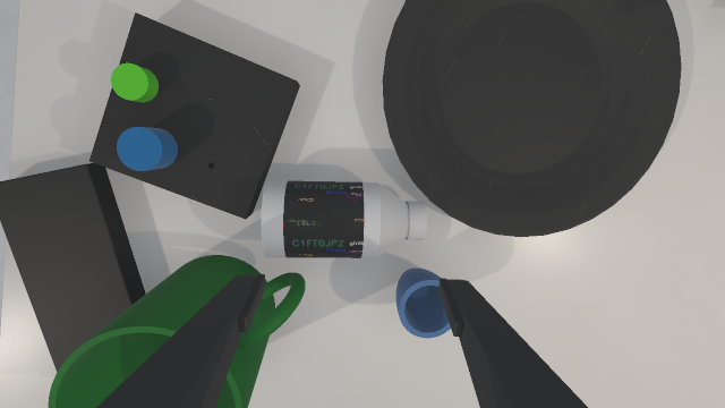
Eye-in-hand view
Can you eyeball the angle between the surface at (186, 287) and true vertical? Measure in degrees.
1
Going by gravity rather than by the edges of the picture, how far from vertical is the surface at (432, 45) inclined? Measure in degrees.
69
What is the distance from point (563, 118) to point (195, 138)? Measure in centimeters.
29.2
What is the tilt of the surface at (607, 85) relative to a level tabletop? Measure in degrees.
18
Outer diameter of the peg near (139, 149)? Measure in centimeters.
2.9
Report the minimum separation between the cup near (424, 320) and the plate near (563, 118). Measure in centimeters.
4.6
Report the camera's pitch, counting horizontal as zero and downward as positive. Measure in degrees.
80
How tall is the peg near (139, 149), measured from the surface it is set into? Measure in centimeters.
2.6
